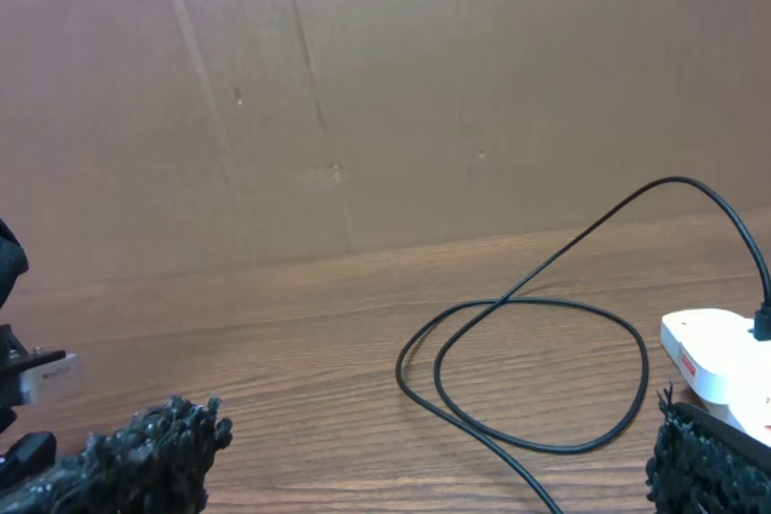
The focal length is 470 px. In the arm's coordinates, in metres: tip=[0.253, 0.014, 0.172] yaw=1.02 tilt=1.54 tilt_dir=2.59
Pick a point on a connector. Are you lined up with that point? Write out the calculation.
Connector: pixel (767, 316)
Going straight down, the gripper lands: below the image
Gap right in the image ~ 0.187 m
Gap up in the image ~ 0.168 m
Image right, in the arm's axes = (cos(yaw), sin(yaw)) = (cos(1.02), sin(1.02)) = (0.523, 0.852)
Image up, in the arm's axes = (-sin(yaw), cos(yaw)) = (-0.852, 0.523)
Move = gap right * image right + gap up * image up = 0.187 * (0.523, 0.852) + 0.168 * (-0.852, 0.523) = (-0.045, 0.247) m
New position = tip + move = (0.253, 0.014) + (-0.045, 0.247) = (0.208, 0.261) m
Length of the move = sqrt((-0.045)**2 + 0.247**2) = 0.251 m
Lined up (within 0.02 m)? 0.251 >= 0.02, so no
